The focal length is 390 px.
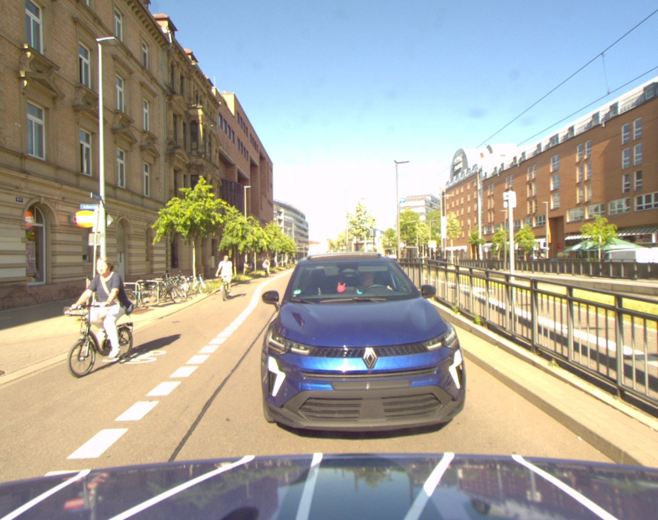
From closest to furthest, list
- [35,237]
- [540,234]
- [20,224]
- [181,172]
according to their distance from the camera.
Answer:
[20,224]
[35,237]
[181,172]
[540,234]

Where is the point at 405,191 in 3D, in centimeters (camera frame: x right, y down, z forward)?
(278, -252, 1441)

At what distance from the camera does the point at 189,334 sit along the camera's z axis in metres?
9.10

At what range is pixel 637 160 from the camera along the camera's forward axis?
43308mm

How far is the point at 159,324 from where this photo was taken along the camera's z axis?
1065cm

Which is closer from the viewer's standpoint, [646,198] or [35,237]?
[35,237]

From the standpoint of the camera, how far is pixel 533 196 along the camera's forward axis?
6424cm

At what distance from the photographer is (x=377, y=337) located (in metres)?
3.24

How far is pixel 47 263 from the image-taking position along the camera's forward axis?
576 inches

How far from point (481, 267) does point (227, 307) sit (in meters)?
27.2

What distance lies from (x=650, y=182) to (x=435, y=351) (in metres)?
51.0

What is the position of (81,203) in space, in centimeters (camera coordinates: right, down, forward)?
(-1063, -241, 1624)

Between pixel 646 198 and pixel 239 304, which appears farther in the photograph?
pixel 646 198

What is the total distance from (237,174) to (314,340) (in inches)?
1795

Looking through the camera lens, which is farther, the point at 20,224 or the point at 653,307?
the point at 20,224

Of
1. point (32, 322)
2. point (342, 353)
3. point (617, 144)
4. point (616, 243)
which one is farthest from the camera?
point (617, 144)

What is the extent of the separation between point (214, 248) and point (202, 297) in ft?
61.2

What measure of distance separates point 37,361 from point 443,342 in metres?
7.05

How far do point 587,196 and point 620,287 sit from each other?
43.1m

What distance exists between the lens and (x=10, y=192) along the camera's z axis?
12573mm

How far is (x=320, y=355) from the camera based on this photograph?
2.97 meters

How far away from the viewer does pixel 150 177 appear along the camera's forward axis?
23.3 metres

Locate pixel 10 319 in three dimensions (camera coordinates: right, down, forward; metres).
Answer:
(-9.40, 1.76, 11.13)
